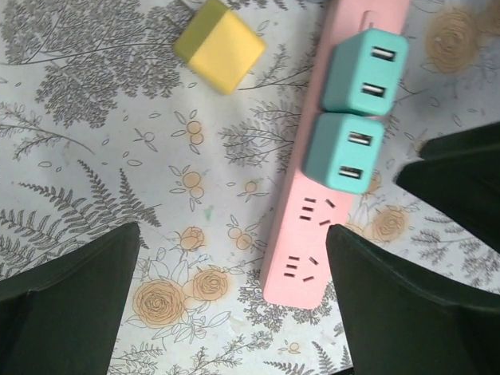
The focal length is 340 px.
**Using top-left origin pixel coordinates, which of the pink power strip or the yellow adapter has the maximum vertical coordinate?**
The pink power strip

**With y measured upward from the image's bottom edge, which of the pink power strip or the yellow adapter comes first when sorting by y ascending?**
The pink power strip

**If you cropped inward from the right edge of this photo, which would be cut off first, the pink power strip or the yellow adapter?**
The pink power strip

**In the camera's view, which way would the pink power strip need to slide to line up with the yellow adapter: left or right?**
Left

